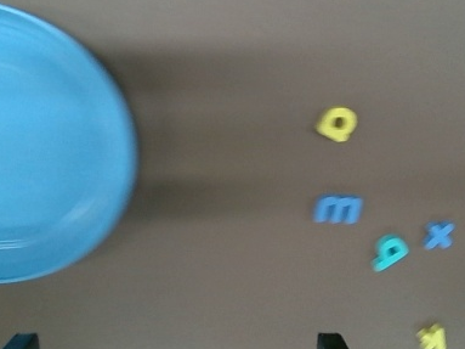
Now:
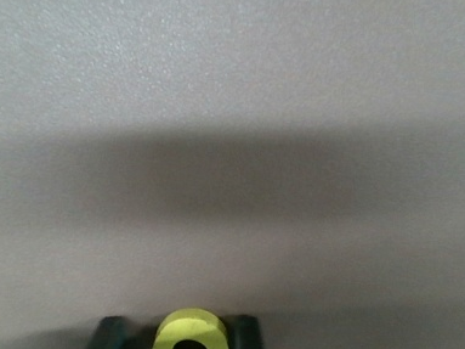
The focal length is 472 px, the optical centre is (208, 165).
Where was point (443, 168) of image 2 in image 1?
[448, 55]
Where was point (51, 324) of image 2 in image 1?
[286, 107]
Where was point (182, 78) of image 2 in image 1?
[359, 6]
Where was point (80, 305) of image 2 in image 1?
[299, 100]
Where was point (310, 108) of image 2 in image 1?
[404, 25]
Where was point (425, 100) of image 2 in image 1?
[447, 26]
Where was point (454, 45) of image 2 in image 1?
[463, 5]
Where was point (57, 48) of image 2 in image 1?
out of view
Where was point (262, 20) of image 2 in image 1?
out of view
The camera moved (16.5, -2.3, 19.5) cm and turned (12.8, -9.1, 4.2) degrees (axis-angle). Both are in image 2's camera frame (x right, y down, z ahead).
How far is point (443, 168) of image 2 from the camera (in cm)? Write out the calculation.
In image 1: (448, 55)
Lens distortion: small
Corrected for the turn = (448, 55) rotated by (-12.8, 9.1, -4.2) degrees = (536, 136)
Shift in x = 536 - 443 = 93 px
Pixels from centre = 536 - 208 = 328 px
Depth = (focal length · move right - pixels from centre · move ahead) / shift = (472 · 16.5 - 328 · 19.5) / 93 = (7788 - 6396) / 93 = 1392 / 93 = 15.0 cm
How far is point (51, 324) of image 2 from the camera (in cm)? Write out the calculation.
In image 1: (286, 107)
Lens distortion: small
Corrected for the turn = (286, 107) rotated by (-12.8, 9.1, -4.2) degrees = (365, 204)
Shift in x = 365 - 51 = 314 px
Pixels from centre = 365 - 208 = 157 px
Depth = (focal length · move right - pixels from centre · move ahead) / shift = (472 · 16.5 - 157 · 19.5) / 314 = (7788 - 3061.5) / 314 = 4726.5 / 314 = 15.1 cm
